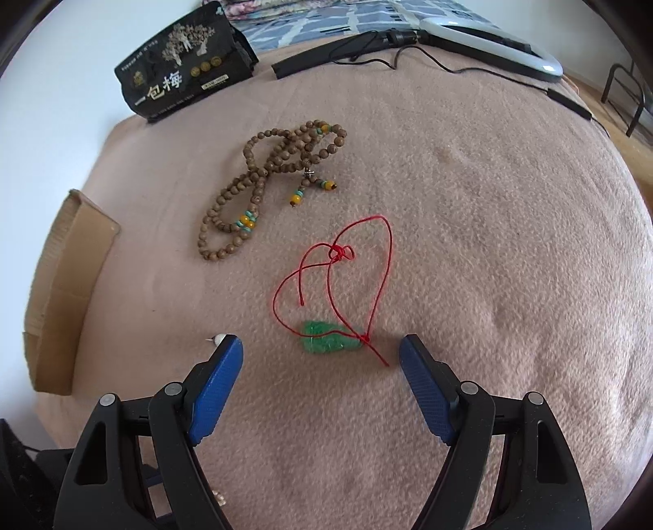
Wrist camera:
does the spot at pixel [432, 345] sit closer to the lens than the spot at pixel [200, 411] does
Yes or no?
Answer:
No.
So how far away from us is the spot at pixel [515, 384] in this picture?
Answer:
It's roughly 9.0 cm from the lens.
Is distance camera to the spot at pixel [223, 241] smaller than 6.8 cm? Yes or no?
Answer:
No.
Say the depth of the spot at pixel [338, 304].
Answer:
About 13.0 cm from the camera.
Identify whichever of the spot at pixel [334, 350] and the spot at pixel [283, 65] lies farther from the camera.
Answer:
I'd go with the spot at pixel [283, 65].
